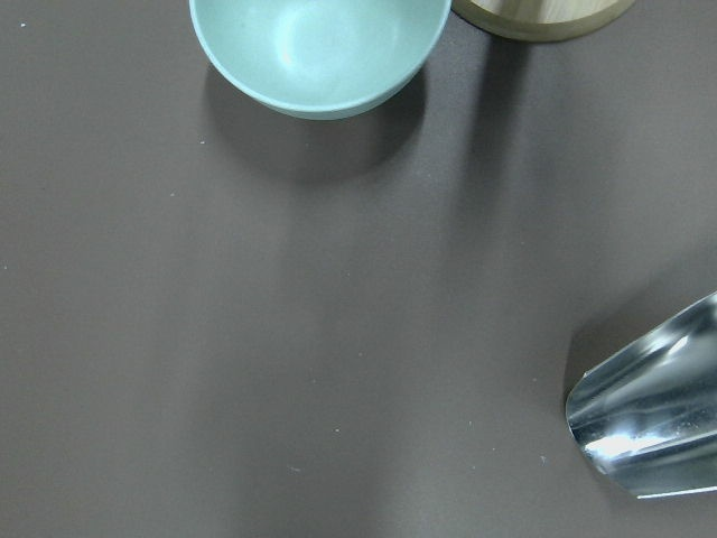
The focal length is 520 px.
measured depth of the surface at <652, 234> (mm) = 292
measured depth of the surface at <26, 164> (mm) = 321
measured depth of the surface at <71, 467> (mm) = 301
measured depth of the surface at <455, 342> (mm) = 293
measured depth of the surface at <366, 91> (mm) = 299
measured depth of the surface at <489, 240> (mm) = 297
